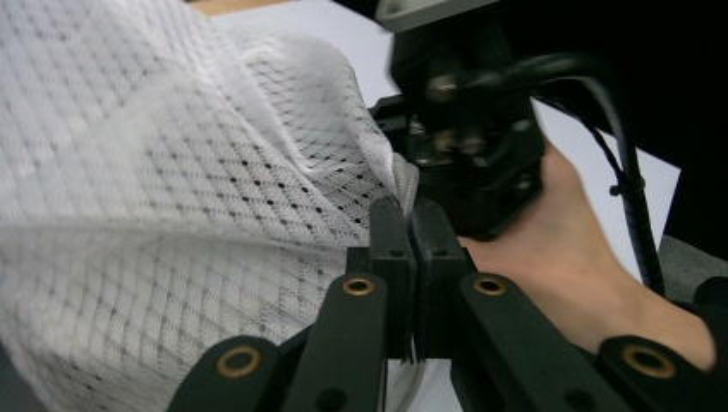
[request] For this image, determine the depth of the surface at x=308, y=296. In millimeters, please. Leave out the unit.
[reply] 142
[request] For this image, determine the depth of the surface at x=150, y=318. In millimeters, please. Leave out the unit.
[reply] 142
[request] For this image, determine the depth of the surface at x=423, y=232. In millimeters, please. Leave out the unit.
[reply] 88
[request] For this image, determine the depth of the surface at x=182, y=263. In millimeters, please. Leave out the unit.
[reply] 155
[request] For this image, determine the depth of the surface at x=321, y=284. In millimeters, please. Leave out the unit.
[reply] 141
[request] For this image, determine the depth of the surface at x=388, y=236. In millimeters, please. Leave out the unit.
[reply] 88
